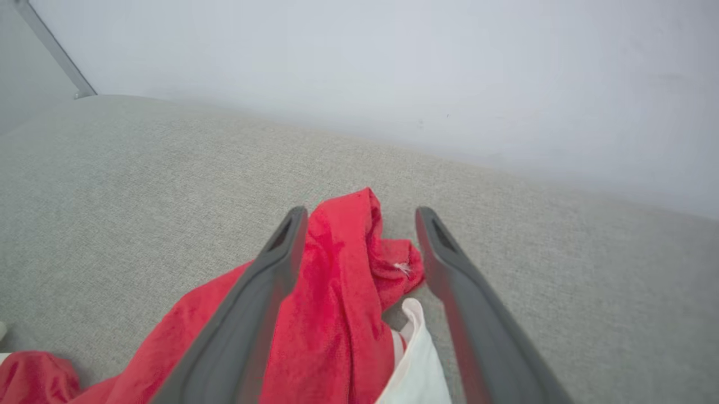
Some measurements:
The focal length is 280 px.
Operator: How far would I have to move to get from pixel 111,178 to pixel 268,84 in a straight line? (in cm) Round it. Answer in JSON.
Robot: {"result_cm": 31}
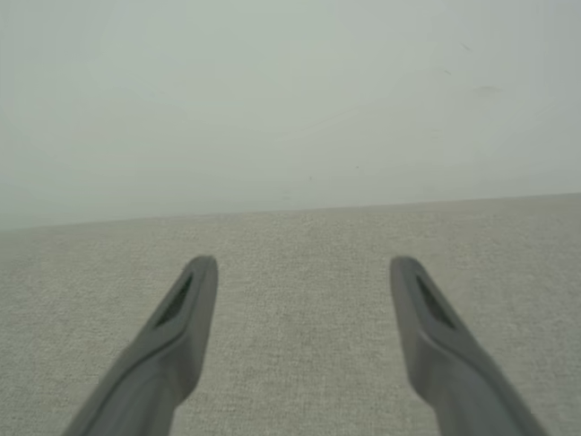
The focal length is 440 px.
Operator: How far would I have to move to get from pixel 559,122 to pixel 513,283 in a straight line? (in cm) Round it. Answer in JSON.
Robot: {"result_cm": 34}
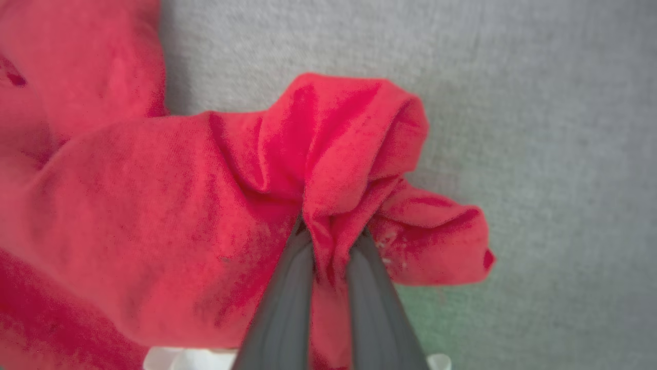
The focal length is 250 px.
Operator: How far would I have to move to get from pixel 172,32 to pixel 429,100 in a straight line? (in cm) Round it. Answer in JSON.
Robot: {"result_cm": 11}
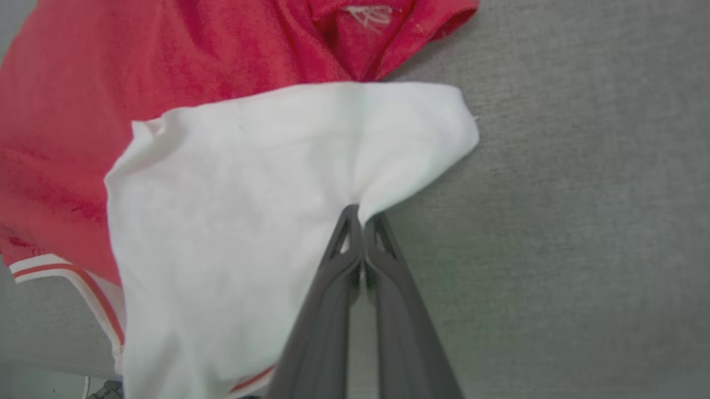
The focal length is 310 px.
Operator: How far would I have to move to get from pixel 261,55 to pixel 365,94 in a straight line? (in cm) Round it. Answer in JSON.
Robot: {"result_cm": 6}
